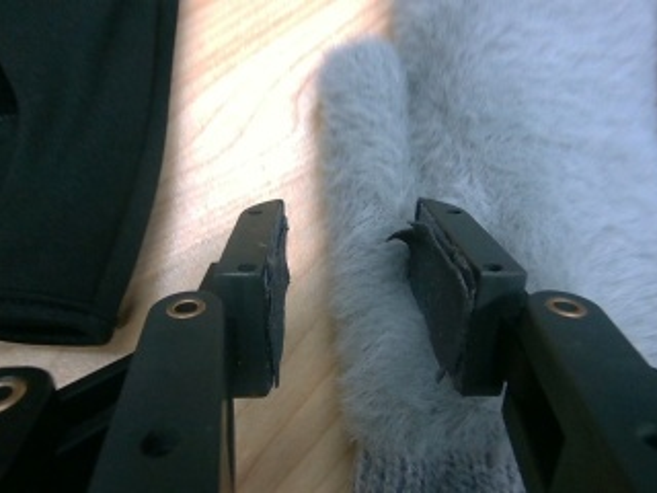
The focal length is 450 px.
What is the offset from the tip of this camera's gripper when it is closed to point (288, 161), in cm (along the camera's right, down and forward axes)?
(-2.0, -3.2, 2.0)

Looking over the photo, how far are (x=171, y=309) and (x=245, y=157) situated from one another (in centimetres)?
6.9

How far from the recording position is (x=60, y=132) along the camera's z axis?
112 mm

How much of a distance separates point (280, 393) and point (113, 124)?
0.270 feet

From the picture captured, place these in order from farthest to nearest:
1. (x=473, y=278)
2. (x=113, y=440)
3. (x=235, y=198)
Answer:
(x=235, y=198), (x=473, y=278), (x=113, y=440)

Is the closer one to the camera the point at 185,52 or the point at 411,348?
the point at 411,348

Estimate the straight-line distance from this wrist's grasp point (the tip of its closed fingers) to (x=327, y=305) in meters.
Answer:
0.012

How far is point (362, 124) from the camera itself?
0.120m

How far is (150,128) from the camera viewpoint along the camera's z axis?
0.119 meters

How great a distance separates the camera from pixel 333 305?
112mm

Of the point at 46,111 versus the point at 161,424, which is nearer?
the point at 161,424

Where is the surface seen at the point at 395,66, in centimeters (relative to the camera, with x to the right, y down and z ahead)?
(2.0, -5.3, 13.2)

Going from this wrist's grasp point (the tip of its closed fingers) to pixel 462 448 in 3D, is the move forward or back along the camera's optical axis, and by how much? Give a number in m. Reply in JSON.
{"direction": "back", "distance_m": 0.017}

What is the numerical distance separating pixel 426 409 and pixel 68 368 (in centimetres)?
8.6

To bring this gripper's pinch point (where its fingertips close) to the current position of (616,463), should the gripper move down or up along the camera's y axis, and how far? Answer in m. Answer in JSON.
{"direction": "down", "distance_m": 0.017}

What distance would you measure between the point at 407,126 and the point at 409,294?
0.171 feet

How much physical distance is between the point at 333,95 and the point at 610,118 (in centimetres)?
9.3

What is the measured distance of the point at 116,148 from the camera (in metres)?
0.113

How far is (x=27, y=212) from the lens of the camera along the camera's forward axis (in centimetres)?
10.3

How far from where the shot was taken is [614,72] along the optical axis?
0.505 ft

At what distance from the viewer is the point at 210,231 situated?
4.86 inches

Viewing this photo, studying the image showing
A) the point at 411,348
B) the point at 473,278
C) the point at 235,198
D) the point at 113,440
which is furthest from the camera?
the point at 235,198

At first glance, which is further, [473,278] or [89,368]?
[89,368]

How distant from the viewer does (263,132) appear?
13.5 cm

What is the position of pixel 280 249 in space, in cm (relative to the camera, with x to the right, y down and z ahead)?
(-1.0, 0.1, 9.5)

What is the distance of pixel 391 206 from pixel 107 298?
0.072 metres

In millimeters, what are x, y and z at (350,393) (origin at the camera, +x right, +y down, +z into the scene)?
(5, 34, 103)
